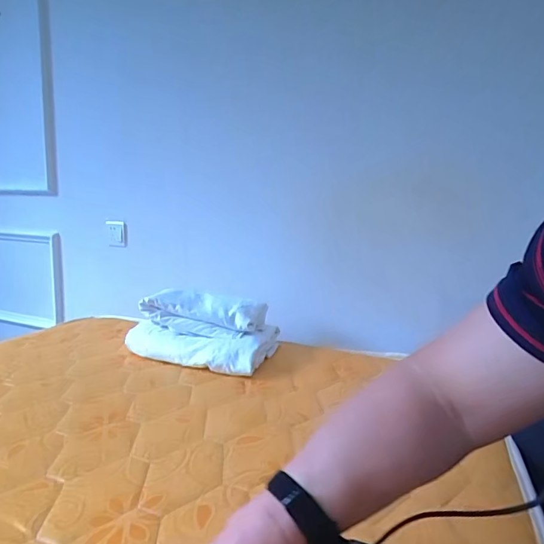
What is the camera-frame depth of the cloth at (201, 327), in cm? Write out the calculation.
Opposite edges: (133, 327), (275, 352)
Real size across the line of sight ≈ 35.6 cm
Apparent size = √((275 − 133)² + (352 − 327)²) = 144 px
Focal length ≈ 400 px
Depth = focal length × real size ÷ apparent size = 400 × 35.6 ÷ 144 = 98.9 cm
